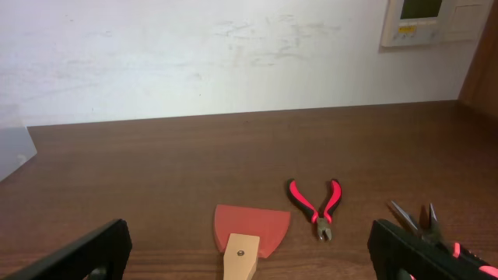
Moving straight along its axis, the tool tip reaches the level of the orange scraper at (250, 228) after 16.0 centimetres.
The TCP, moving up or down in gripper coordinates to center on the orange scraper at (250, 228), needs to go 15.3 centimetres down.
